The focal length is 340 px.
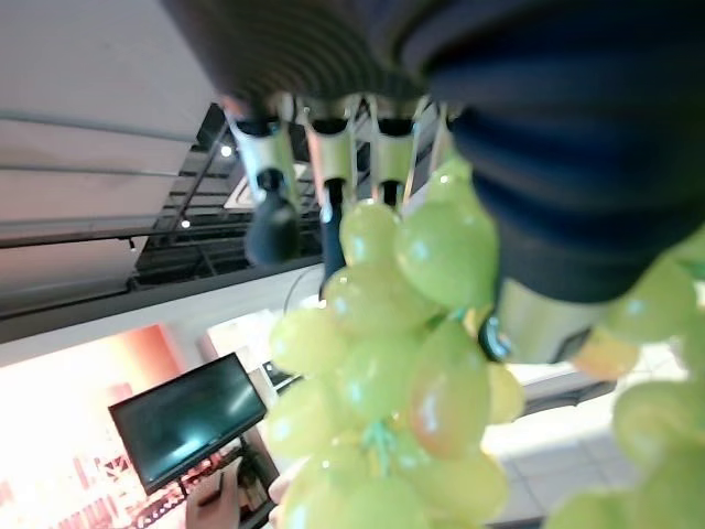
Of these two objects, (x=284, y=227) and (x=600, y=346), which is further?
(x=284, y=227)

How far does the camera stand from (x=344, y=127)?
118mm

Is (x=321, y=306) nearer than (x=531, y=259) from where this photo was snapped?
No

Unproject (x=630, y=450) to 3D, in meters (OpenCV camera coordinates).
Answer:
(0.075, 0.046, 0.094)

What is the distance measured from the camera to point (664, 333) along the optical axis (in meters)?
0.082

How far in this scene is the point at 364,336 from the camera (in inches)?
3.94

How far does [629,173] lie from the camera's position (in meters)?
0.046

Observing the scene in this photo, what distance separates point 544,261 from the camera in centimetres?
6.3

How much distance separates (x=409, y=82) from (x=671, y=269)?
0.076 metres

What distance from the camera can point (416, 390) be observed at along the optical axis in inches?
3.54

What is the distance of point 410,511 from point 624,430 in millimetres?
65

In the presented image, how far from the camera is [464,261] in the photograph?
3.31 inches

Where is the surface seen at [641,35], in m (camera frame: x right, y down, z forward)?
(0.032, -0.028, 0.038)

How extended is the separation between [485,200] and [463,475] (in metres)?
0.071

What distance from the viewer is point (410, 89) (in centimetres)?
8.8

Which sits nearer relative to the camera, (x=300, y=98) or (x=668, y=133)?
(x=668, y=133)

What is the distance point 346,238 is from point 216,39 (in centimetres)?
6.4

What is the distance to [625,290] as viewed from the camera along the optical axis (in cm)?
6.4

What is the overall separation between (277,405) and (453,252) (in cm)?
7.5

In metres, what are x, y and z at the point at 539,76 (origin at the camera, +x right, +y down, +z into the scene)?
(0.024, -0.027, 0.045)

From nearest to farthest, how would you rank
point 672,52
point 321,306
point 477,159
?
point 672,52
point 477,159
point 321,306

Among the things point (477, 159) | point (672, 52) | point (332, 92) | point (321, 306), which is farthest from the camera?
point (321, 306)
